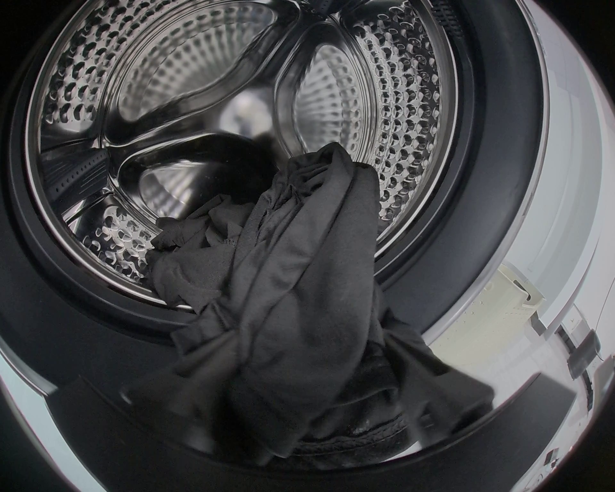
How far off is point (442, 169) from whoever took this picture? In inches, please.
About 4.4 inches.
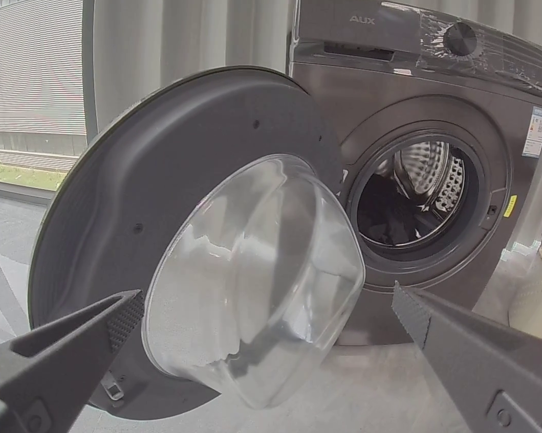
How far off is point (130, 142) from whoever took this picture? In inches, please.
About 6.0 inches.
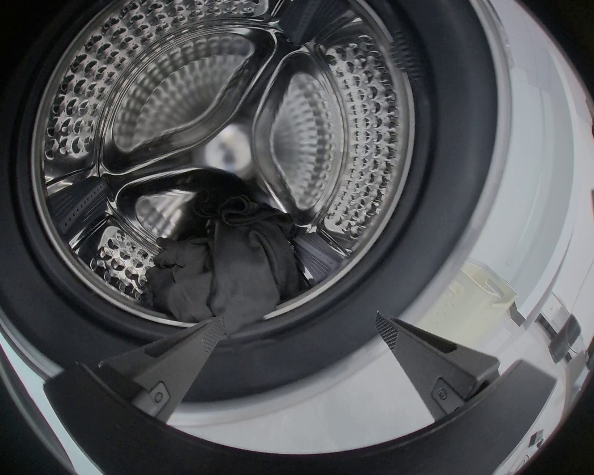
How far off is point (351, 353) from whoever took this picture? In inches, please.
About 4.7 inches.
